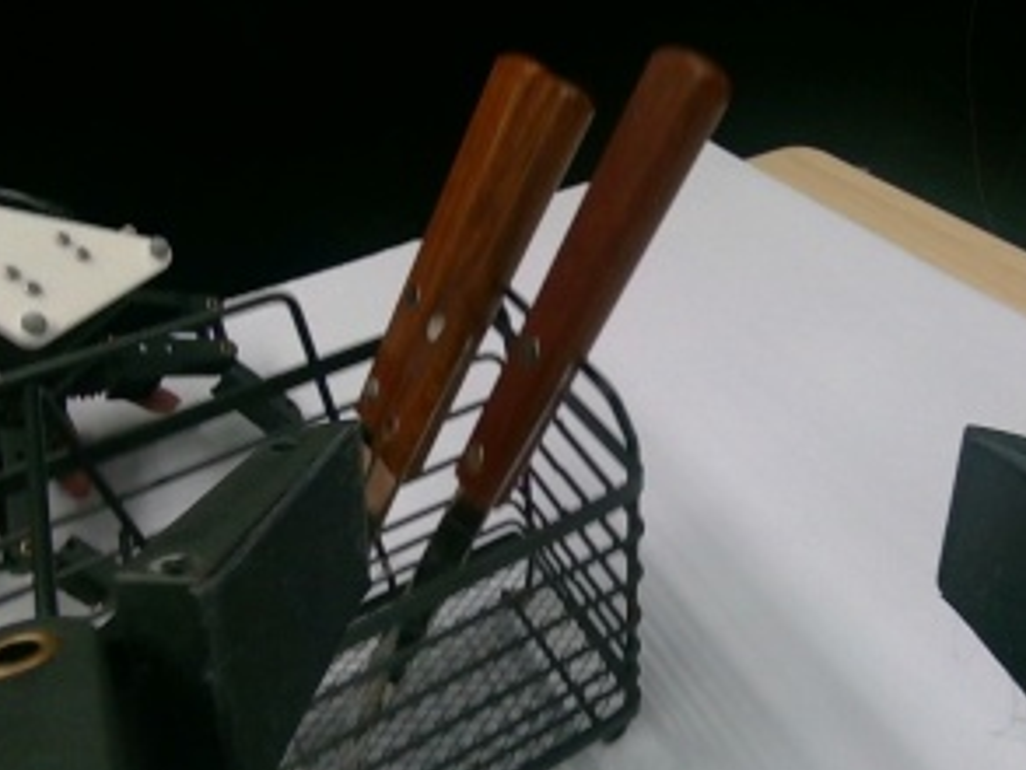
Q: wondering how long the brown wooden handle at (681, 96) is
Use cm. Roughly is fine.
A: close to 10 cm
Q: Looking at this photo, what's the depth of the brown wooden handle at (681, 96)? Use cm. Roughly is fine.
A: Roughly 13 cm from the viewpoint.
